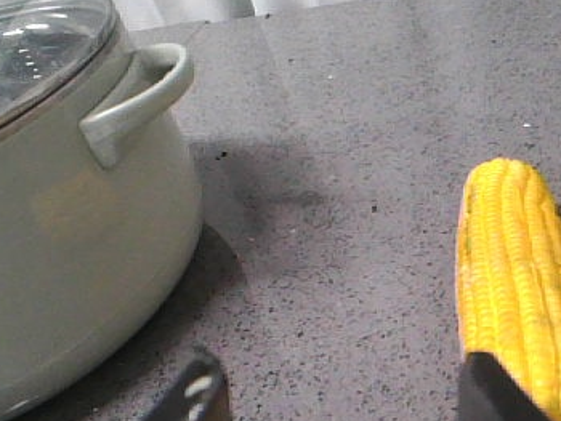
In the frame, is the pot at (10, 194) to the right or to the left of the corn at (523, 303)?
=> left
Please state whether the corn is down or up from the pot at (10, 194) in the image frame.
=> down
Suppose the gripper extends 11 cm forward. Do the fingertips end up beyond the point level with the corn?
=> No.
